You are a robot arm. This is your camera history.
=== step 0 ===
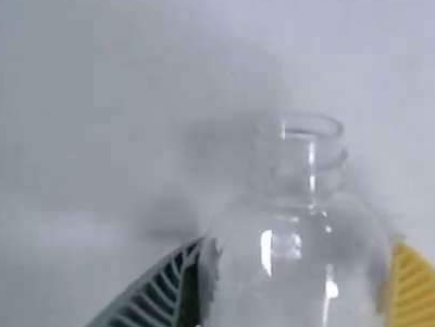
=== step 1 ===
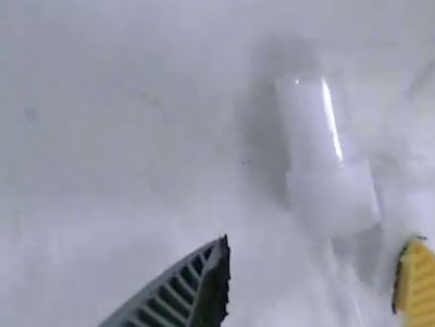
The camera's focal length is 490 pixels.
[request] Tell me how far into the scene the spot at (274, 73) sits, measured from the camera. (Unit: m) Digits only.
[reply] 0.14
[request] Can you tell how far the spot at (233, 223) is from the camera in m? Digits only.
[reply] 0.14
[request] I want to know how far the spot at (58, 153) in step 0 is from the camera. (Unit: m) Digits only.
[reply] 0.14
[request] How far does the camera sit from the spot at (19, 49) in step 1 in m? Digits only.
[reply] 0.14
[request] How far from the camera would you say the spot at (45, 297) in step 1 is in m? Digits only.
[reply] 0.14
